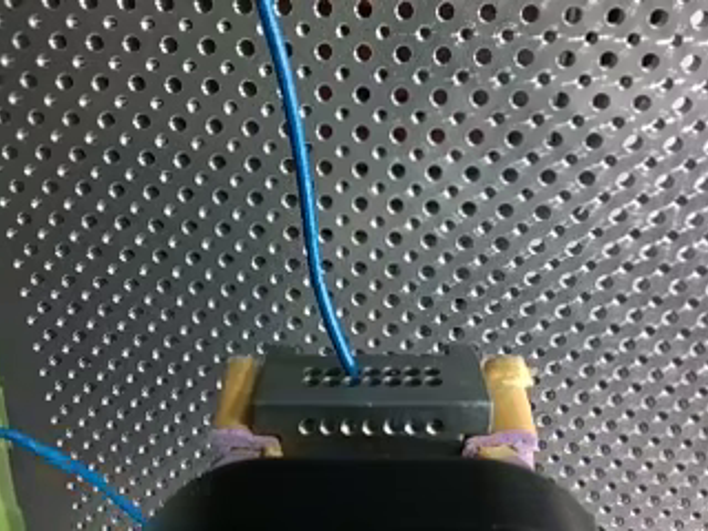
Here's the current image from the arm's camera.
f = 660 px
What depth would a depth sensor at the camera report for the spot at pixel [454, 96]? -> 34.3 centimetres
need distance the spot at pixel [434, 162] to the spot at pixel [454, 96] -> 3.6 centimetres
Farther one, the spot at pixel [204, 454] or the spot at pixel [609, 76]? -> the spot at pixel [204, 454]
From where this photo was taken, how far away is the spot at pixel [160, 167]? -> 37.7 centimetres
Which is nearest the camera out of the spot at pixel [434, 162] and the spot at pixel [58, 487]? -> the spot at pixel [434, 162]
